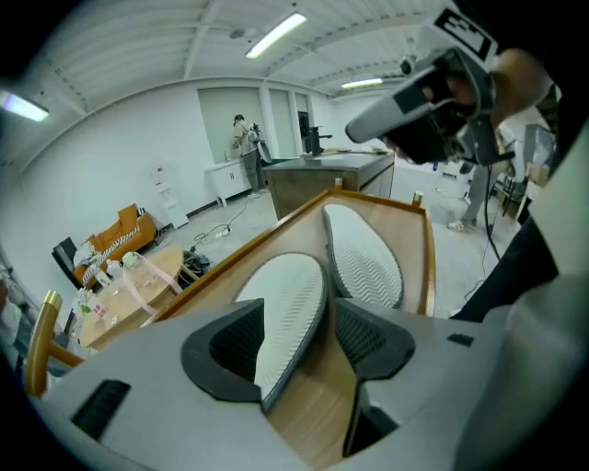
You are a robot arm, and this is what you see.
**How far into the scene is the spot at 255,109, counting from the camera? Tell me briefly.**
261cm, roughly.

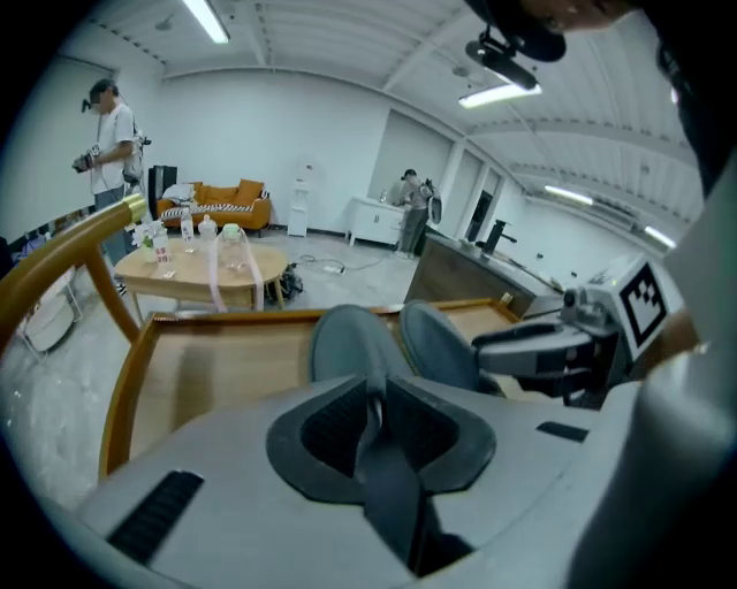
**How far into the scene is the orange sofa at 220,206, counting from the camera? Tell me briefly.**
182cm, roughly.

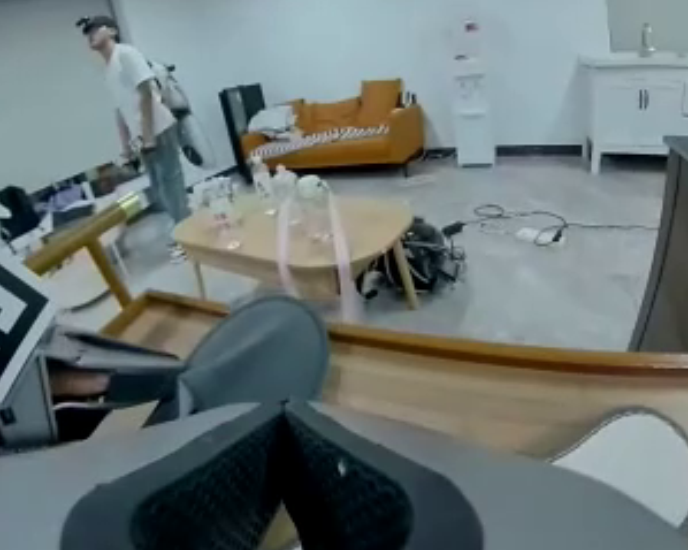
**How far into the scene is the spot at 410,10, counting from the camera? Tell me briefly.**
245cm, roughly.

